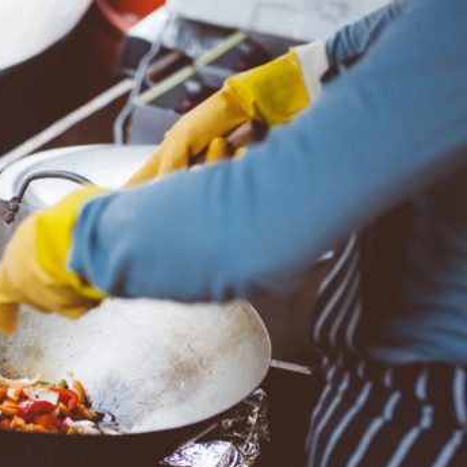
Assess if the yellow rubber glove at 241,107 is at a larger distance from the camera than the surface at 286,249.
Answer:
Yes
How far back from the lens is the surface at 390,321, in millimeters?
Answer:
1103 millimeters
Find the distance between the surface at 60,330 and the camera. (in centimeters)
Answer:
146.2 centimeters
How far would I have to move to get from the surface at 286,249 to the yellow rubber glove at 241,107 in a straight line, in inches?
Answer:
18.0 inches
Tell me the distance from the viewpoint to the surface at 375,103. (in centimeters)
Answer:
91.8 centimeters
